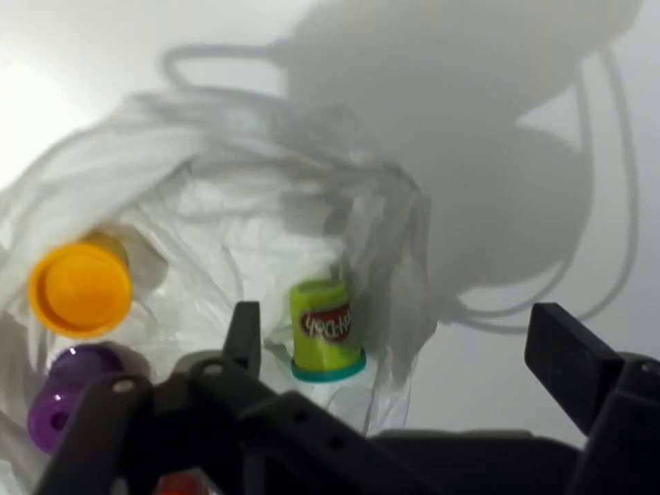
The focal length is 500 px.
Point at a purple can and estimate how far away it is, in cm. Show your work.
Position in the image: (66, 386)
Opposite edges: (29, 436), (105, 346)
Size in pixels = sqrt((105 - 29)^2 + (436 - 346)^2) = 118 px
Physical size ≈ 6.6 cm
Distance from the camera = focal length * physical size / size in pixels = 500 * 6.6 / 118 = 28.0 cm
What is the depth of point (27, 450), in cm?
27.6
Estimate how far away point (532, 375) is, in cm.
41.6
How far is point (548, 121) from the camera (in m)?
0.353
